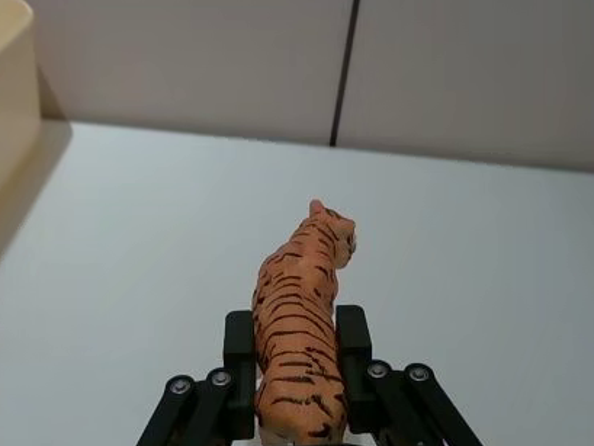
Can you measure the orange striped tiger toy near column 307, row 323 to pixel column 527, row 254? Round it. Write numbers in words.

Twenty-one centimetres.

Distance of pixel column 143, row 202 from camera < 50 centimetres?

Yes.

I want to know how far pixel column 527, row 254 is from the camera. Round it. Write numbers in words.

Thirty-two centimetres.

